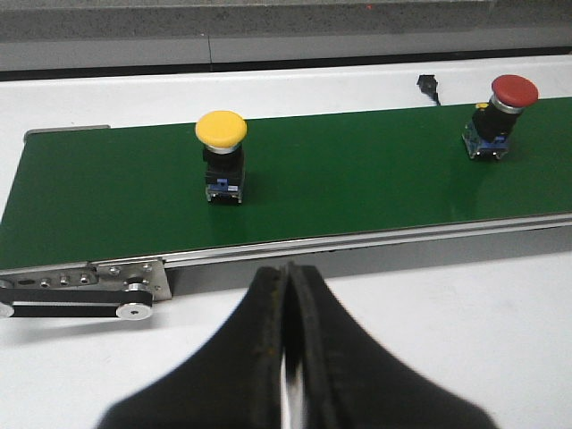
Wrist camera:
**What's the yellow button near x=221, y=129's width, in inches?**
Approximately 1.5 inches.

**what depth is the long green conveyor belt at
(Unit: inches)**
14.7 inches, roughly.

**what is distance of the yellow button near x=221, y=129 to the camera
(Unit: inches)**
About 12.6 inches.

